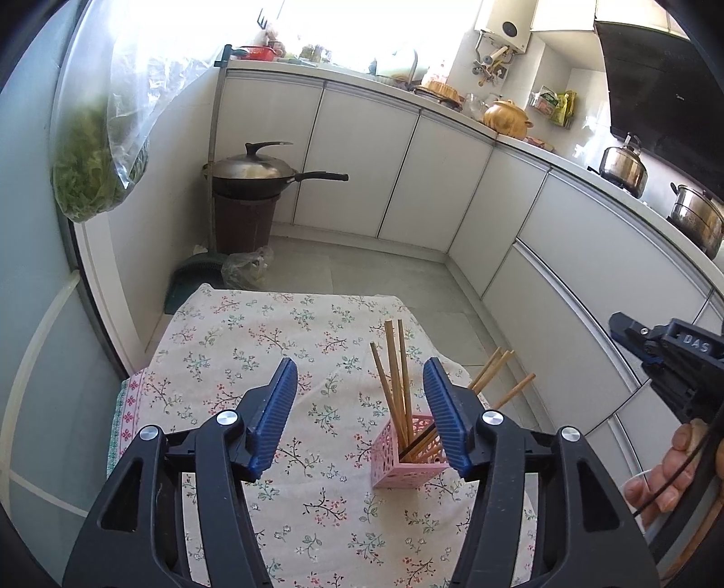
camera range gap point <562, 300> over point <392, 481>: 43.8 centimeters
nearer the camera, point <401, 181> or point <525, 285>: point <525, 285>
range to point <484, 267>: 114.5 centimeters
